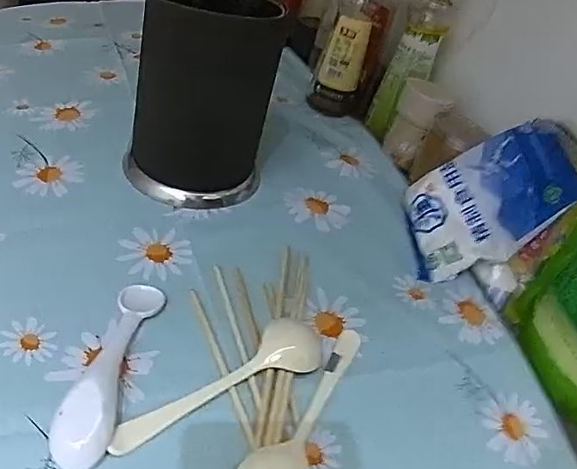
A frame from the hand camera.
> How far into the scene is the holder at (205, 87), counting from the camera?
~36.6 centimeters
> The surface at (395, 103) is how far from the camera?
~56.3 centimeters
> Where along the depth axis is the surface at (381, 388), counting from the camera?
~33.9 centimeters
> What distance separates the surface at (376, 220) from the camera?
~47.8 centimeters
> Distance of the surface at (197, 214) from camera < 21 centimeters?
no
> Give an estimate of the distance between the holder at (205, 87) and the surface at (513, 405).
~32.1 centimeters
